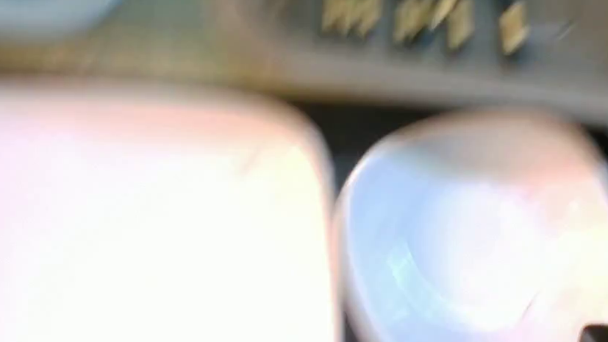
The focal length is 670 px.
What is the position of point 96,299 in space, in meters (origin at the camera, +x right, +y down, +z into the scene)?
(-0.092, 0.058, 0.310)

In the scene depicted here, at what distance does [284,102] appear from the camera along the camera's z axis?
12.78 inches

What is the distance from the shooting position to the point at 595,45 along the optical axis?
12.84 inches

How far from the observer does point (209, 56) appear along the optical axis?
1.109ft

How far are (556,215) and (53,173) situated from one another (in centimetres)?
22.9

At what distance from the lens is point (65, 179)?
12.29 inches

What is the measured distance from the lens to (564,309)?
297mm

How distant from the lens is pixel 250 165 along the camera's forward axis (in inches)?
12.08

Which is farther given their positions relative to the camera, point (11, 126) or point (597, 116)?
point (11, 126)

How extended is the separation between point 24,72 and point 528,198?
0.25 m

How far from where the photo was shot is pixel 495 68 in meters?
0.33

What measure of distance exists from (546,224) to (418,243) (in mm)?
62

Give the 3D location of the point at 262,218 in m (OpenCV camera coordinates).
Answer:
(-0.019, 0.022, 0.307)

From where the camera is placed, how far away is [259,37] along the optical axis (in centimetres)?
24.2

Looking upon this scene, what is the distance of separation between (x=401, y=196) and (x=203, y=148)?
0.304 feet

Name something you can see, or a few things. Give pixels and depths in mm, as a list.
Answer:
- dish (479, 254): 311 mm
- plate (104, 254): 311 mm

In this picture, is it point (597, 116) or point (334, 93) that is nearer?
point (597, 116)
